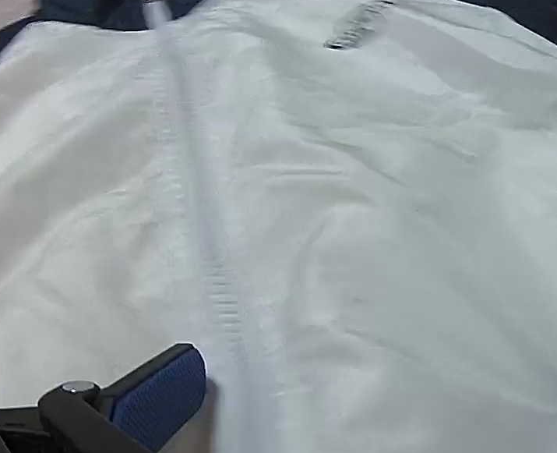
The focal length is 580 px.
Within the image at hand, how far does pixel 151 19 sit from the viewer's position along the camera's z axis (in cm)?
38.3

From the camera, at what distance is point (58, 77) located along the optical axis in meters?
0.328

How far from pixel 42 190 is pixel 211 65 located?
0.115m

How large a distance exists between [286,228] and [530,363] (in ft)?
0.287

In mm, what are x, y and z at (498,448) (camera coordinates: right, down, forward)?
(46, 49, 113)

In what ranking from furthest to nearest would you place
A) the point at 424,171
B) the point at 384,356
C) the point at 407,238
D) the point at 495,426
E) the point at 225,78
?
the point at 225,78, the point at 424,171, the point at 407,238, the point at 384,356, the point at 495,426

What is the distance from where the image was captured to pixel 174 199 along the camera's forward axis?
216 millimetres

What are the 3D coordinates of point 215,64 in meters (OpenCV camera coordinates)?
(-0.034, -0.082, 0.291)

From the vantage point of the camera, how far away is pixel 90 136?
24.9 cm

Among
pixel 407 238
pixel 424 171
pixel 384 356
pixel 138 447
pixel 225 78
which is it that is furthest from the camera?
pixel 225 78

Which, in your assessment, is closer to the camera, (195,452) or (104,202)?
(195,452)

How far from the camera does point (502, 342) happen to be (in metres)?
0.139

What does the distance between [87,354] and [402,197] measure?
111mm

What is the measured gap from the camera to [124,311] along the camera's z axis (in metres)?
0.173

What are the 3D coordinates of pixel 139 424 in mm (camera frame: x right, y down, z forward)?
(-29, 39, 110)

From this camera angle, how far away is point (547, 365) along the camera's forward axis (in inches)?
5.11

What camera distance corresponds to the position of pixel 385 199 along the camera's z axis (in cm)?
19.1

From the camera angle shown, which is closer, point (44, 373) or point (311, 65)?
point (44, 373)

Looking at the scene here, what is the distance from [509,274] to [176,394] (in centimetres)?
9.7

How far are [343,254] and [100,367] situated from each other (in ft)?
0.255

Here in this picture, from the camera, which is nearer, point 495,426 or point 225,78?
point 495,426

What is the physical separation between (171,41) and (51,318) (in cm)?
21.3

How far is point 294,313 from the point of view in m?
0.156
